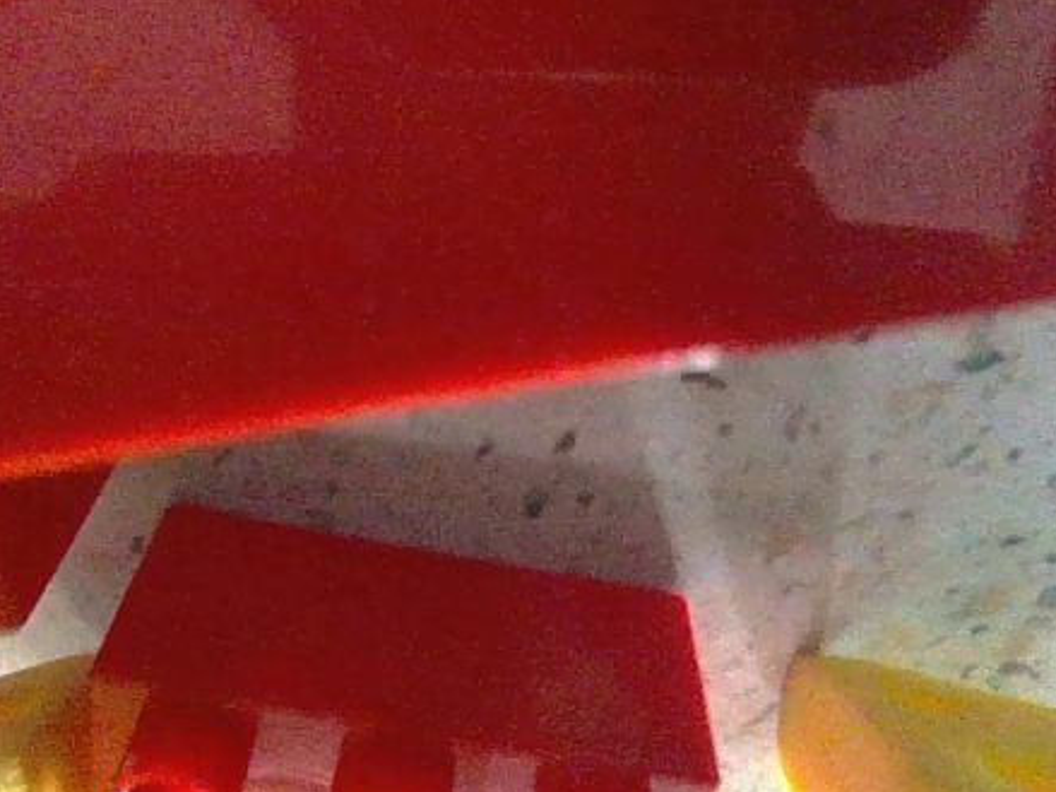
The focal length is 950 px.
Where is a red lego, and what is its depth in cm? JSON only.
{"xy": [347, 725], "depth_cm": 7.0}
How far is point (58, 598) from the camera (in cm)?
9.2
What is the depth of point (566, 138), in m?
0.033
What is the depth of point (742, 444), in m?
0.077
